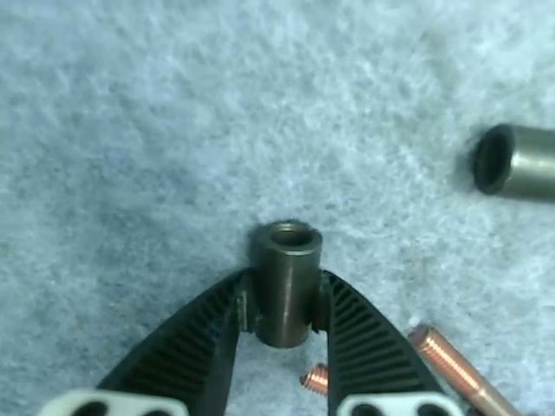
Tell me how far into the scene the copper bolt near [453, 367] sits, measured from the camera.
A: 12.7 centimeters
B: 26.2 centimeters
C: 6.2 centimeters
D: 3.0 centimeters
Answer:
A
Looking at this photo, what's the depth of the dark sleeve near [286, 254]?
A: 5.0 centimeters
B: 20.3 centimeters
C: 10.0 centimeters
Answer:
C
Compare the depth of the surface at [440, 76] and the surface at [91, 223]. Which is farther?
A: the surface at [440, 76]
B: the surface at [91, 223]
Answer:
B
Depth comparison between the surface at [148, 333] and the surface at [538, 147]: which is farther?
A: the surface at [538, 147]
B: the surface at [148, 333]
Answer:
B
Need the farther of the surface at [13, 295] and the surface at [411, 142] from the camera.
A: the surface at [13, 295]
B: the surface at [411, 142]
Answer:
A
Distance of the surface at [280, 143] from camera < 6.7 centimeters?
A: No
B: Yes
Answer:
A
